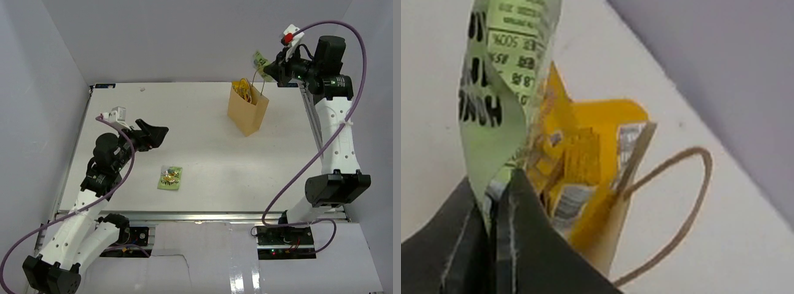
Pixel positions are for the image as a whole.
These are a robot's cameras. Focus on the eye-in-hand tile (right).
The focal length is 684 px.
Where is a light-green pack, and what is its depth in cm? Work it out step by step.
Position in the image: (518, 15)
Endpoints: (472, 15), (552, 37)
Apparent span = sqrt((552 - 472)^2 + (37 - 15)^2) = 83 px
True span ≈ 1.5 cm
Distance from the camera = focal length * true span / apparent span = 684 * 1.5 / 83 = 12.4 cm
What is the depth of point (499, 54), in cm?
11.1
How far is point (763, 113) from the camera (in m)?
0.620
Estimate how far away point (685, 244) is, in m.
0.609
